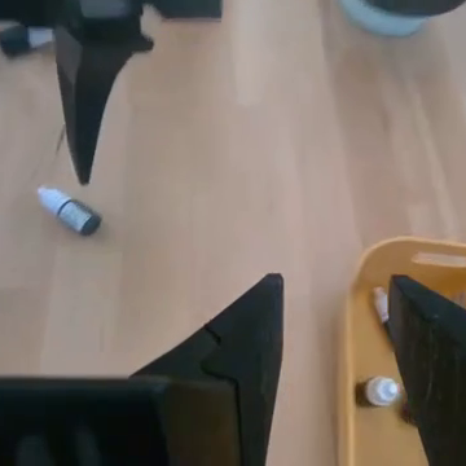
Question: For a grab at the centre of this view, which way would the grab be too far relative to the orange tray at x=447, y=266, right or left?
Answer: left

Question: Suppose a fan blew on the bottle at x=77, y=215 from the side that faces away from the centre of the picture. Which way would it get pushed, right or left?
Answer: right

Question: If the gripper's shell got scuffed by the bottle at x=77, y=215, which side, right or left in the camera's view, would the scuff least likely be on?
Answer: right

